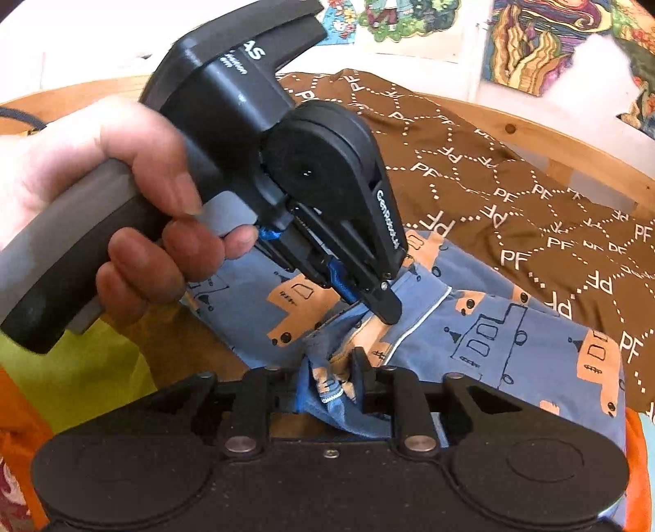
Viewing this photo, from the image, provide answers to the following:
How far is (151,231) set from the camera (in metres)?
0.100

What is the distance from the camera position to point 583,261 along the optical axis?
24.1 cm

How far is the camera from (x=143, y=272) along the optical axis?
9.1 centimetres

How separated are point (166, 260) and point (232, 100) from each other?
62mm

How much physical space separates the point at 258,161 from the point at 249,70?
0.037m

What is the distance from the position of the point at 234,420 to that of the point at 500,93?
0.671 metres

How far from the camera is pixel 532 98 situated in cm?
41.9

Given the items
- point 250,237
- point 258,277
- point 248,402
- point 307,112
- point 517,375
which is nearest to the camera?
point 248,402

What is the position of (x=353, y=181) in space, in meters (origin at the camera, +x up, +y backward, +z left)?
(0.034, -0.100, -0.007)

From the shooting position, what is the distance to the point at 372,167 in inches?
3.99

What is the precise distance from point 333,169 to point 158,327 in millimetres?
148

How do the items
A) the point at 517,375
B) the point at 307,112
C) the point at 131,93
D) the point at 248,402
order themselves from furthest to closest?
the point at 131,93, the point at 517,375, the point at 307,112, the point at 248,402

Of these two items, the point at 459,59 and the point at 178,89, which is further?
the point at 459,59

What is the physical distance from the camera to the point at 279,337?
0.191 metres

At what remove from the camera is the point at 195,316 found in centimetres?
19.1

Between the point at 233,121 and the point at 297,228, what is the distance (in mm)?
75

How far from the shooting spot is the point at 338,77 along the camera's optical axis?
1.385ft

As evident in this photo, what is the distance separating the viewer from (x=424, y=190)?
0.330 metres

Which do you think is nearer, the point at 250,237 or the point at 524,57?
the point at 250,237

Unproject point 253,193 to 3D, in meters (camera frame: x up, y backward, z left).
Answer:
(0.038, -0.123, 0.033)

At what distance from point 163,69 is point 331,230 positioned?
98mm

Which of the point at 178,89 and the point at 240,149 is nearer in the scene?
the point at 178,89

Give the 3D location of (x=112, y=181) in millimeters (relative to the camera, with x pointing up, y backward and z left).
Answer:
(36, -84, 78)
